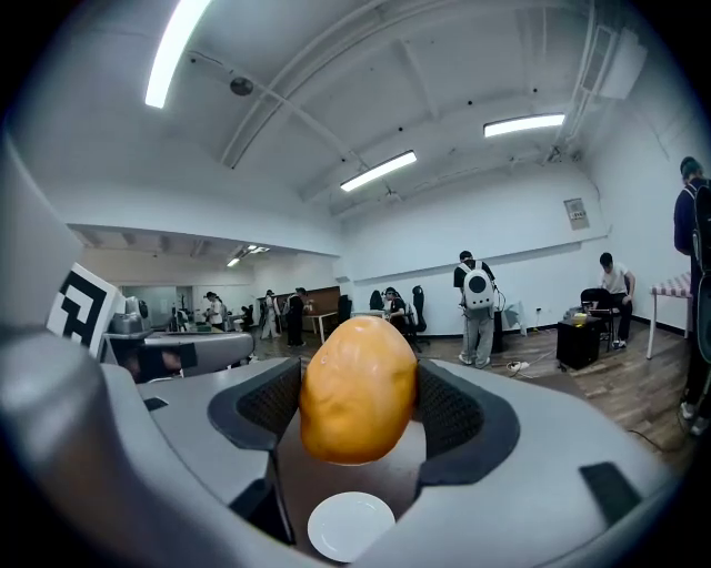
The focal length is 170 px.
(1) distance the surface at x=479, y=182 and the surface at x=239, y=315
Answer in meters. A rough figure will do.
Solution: 8.85
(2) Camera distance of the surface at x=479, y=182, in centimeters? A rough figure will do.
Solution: 267
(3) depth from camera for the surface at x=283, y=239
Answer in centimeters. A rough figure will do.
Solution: 305
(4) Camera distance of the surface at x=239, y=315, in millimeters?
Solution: 6133
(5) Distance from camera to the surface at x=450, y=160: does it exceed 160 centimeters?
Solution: yes
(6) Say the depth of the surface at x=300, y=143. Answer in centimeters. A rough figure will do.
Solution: 222
